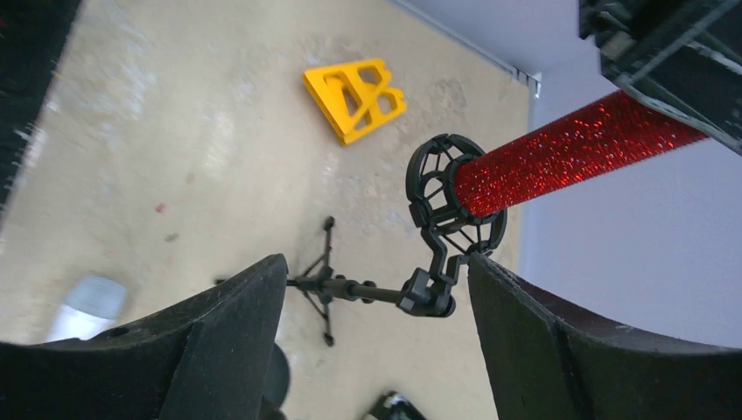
Operator: Along the gripper's pointing direction, how far is the fingertip plane from the glittery red microphone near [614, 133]?
1) 3.0 inches
2) 5.6 inches
3) 10.4 inches
4) 19.5 inches
Robot: 1) 3.0 inches
Operator: Which way is the glittery red microphone from the gripper, left or right?
1) left
2) right
Robot: 2) right
